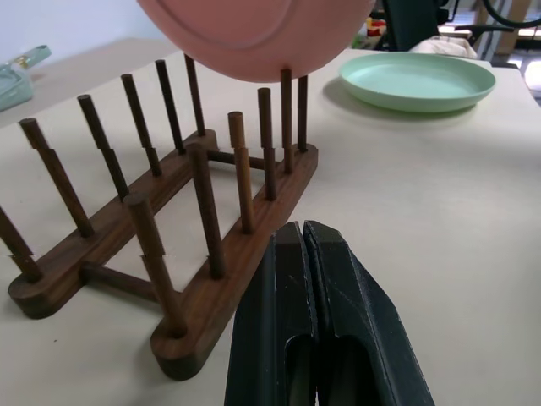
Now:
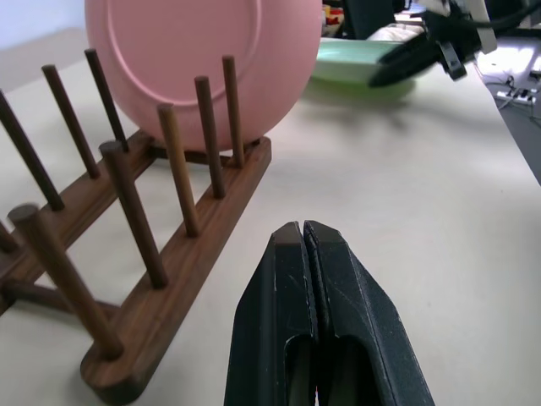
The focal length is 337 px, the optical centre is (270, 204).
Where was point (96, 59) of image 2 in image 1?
[164, 68]
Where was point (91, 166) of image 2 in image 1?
[155, 164]
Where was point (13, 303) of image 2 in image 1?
[86, 282]
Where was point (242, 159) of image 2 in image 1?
[292, 165]
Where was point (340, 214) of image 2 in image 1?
[384, 222]
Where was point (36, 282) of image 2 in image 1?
[106, 265]
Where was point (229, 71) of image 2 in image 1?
[286, 83]
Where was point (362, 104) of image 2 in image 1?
[408, 116]
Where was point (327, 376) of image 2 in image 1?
on the gripper
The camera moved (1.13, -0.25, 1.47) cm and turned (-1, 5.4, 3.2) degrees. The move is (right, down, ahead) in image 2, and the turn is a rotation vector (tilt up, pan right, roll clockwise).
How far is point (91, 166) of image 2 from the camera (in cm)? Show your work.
Match in image 1: (155, 164)
Lens distortion: small
With the camera's turn undone = (155, 164) rotated by (1, -5.4, -3.2) degrees = (116, 164)
Disparity in x = 116 - 91 = 25 px
Pixels from centre = 116 - 270 = -154 px
Depth = (focal length · move right - pixels from centre · move ahead) / disparity = (337 · 1.13 - (-154) · 1.47) / 25 = (380.81 - (-226.38)) / 25 = 607.19 / 25 = 24.3 cm
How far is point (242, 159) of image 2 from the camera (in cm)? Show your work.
Match in image 1: (292, 165)
Lens distortion: small
With the camera's turn undone = (292, 165) rotated by (1, -5.4, -3.2) degrees = (258, 159)
Disparity in x = 258 - 242 = 16 px
Pixels from centre = 258 - 270 = -12 px
Depth = (focal length · move right - pixels from centre · move ahead) / disparity = (337 · 1.13 - (-12) · 1.47) / 16 = (380.81 - (-17.64)) / 16 = 398.45 / 16 = 24.9 cm
